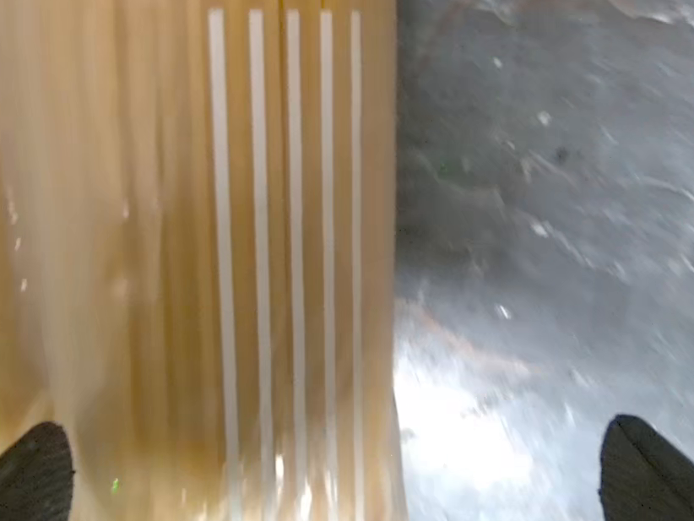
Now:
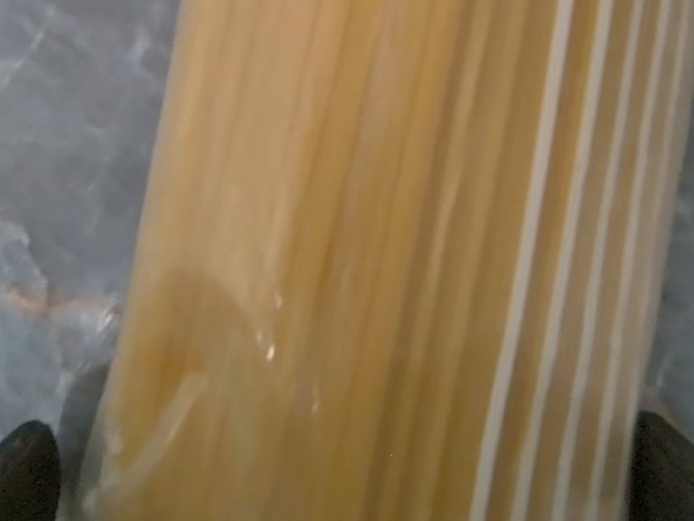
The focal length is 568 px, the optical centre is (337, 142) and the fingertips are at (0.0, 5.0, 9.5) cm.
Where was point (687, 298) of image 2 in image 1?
[435, 229]
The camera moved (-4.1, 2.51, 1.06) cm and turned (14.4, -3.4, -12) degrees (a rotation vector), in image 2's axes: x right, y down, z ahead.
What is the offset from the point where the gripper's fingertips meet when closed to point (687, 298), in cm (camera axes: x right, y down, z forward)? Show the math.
Match in image 1: (435, 229)
Lens distortion: small
With the camera's turn undone = (435, 229) rotated by (-14.4, 3.4, 12) degrees = (441, 410)
Disparity in x = 441 - 687 = -246 px
Pixels from centre = 441 - 337 = 104 px
Depth = (focal length · move right - pixels from centre · move ahead) / disparity = (568 · (-4.1) - 104 · 1.06) / (-246) = (-2328.8 - 110.24) / (-246) = -2439.04 / (-246) = 9.9 cm
Right of the camera = (x - centre x) · depth / focal length = (687 - 337) · 9.9 / 568 = 6.1 cm
Down from the camera = (y - centre y) · depth / focal length = (298 - 142) · 9.9 / 568 = 2.7 cm
Offset = (right, down, depth) - fingertips = (6.1, 2.7, 9.9) - (0.0, 5.0, 9.5) = (6.1, -2.3, 0.4) cm
Between the fingers? no
